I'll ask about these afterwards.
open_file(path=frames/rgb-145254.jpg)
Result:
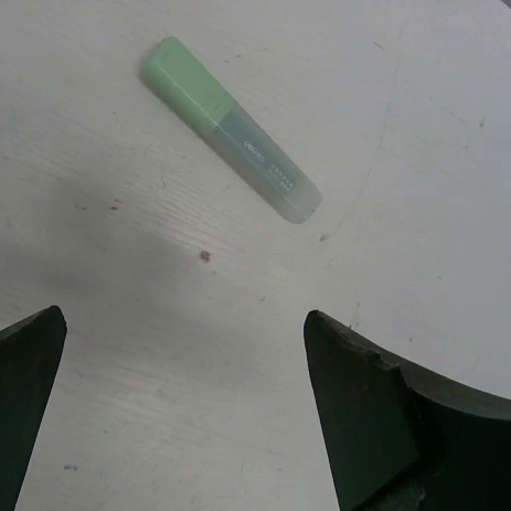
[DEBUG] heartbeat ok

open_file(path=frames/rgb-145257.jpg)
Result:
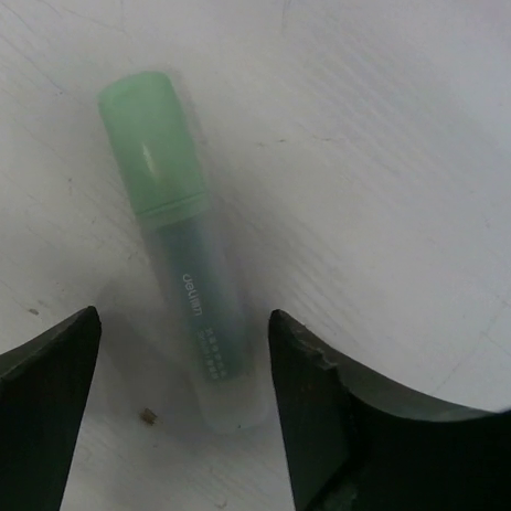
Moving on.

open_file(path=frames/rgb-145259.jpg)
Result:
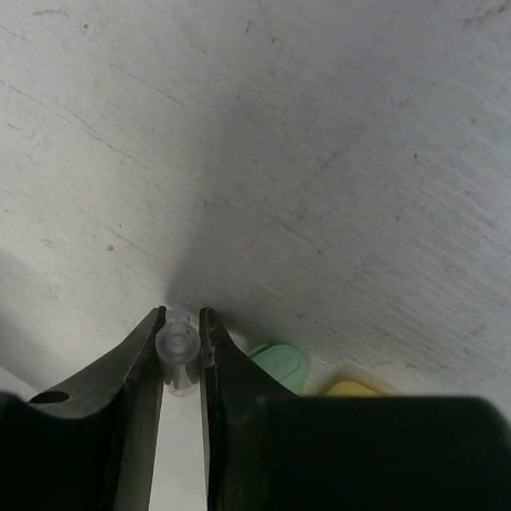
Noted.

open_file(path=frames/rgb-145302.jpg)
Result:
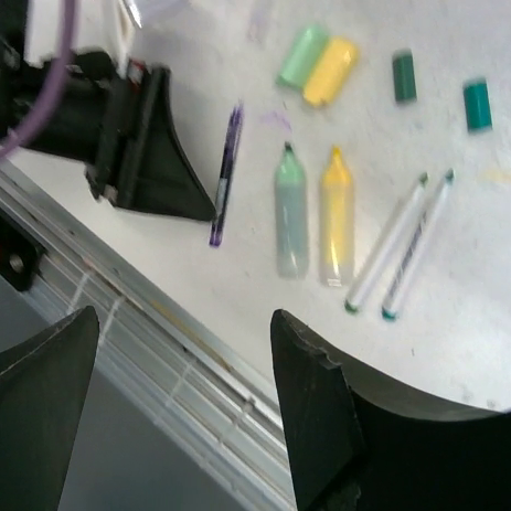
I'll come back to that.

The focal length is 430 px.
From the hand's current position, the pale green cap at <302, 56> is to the right.
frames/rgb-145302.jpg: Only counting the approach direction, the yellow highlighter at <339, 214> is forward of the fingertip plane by 6.0 inches.
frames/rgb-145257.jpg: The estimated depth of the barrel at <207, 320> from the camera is 5.7 inches.
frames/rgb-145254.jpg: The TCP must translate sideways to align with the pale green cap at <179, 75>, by 0.2 inches left.
